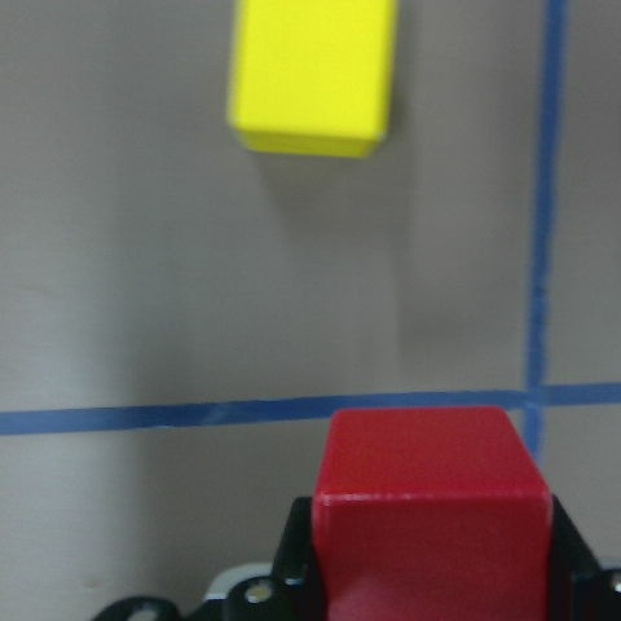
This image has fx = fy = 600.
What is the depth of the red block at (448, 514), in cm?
13.1
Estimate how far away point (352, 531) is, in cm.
13.0
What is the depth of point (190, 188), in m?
0.244
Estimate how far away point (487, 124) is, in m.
0.254
